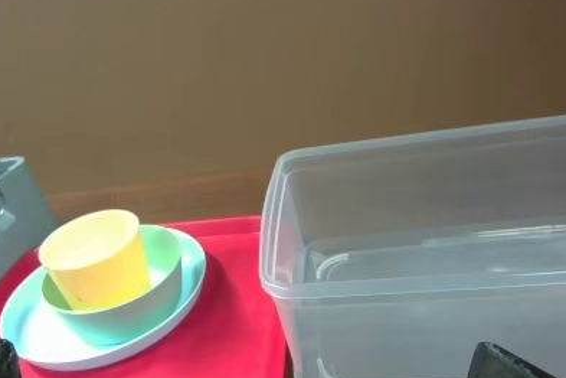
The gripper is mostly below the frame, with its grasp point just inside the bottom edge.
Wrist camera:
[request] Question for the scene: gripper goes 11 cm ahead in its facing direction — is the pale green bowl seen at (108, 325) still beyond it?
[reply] yes
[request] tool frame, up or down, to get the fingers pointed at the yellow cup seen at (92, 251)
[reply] down
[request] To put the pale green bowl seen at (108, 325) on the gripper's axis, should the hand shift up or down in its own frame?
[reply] down
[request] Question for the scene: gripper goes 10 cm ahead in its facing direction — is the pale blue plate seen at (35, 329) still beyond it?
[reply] yes
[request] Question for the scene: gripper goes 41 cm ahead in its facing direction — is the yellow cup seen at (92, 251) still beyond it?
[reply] no
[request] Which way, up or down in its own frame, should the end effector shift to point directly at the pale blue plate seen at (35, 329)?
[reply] down
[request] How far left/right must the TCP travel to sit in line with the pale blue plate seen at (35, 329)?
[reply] left: 18.0 cm
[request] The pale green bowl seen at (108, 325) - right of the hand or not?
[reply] no
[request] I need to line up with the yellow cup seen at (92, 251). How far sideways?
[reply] left: 11.1 cm
